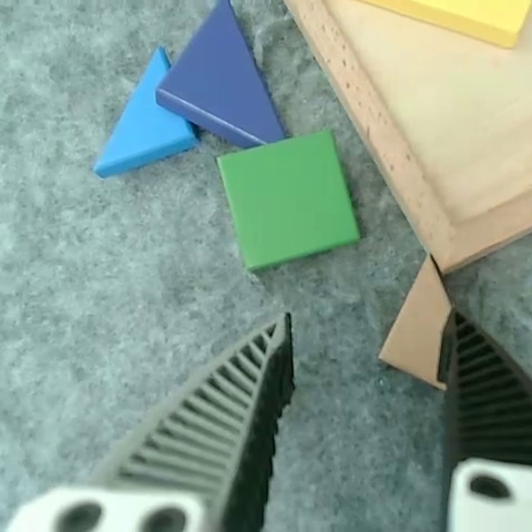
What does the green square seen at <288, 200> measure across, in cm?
I'd estimate 3.1 cm.

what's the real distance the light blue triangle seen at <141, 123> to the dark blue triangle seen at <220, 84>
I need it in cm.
Just about 2.6 cm.

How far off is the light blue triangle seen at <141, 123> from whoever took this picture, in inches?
5.8 in, roughly.

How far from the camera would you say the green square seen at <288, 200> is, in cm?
Roughly 13.1 cm from the viewpoint.

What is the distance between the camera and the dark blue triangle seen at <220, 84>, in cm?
The depth is 14.5 cm.

